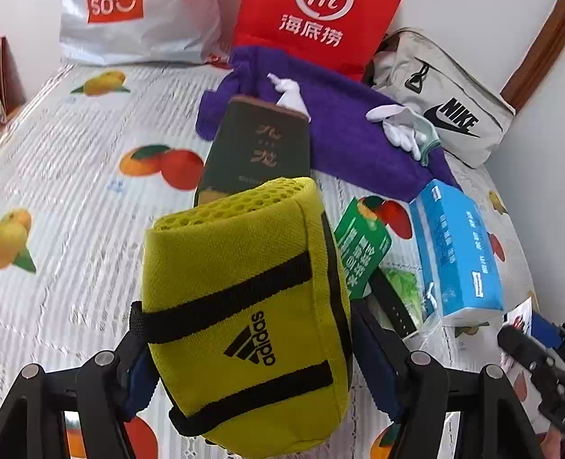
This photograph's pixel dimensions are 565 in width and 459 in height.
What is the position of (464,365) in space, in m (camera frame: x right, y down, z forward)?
(0.206, 0.149, 0.234)

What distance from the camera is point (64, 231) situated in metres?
0.176

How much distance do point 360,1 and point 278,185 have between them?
0.400 m

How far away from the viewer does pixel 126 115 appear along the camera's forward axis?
0.851 feet

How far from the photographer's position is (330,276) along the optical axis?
0.301 feet

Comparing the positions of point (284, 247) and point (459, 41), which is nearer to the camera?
point (284, 247)

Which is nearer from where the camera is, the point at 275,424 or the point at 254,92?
the point at 275,424

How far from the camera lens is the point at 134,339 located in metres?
0.079

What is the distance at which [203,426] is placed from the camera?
0.080 metres

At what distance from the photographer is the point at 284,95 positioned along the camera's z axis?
0.336 metres

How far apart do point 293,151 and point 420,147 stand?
0.886 feet

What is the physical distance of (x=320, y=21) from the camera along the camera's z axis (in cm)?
33.3

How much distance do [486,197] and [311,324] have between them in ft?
1.835

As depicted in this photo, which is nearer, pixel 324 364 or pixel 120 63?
pixel 324 364

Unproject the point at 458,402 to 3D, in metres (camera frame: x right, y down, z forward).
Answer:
(0.055, 0.052, 0.060)

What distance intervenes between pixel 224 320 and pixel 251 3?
43.1cm

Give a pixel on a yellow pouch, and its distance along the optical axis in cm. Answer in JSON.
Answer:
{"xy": [248, 314], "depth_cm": 8.1}

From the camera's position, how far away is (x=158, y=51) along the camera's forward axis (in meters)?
0.295
